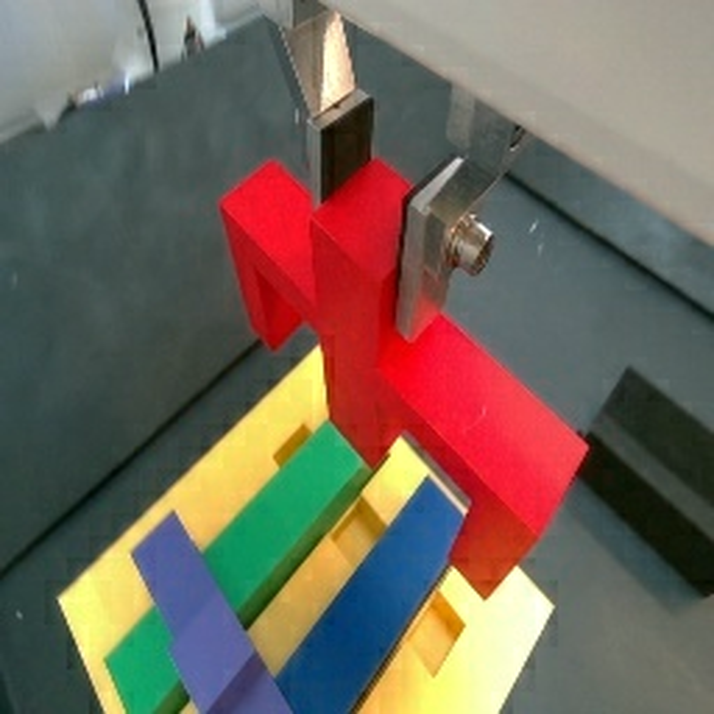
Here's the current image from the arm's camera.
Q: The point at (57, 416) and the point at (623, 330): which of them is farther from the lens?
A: The point at (623, 330)
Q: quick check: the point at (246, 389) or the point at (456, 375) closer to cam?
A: The point at (456, 375)
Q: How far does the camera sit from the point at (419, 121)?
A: 53.8 centimeters
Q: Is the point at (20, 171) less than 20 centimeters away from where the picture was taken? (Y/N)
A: N
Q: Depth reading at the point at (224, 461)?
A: 32.6 centimeters
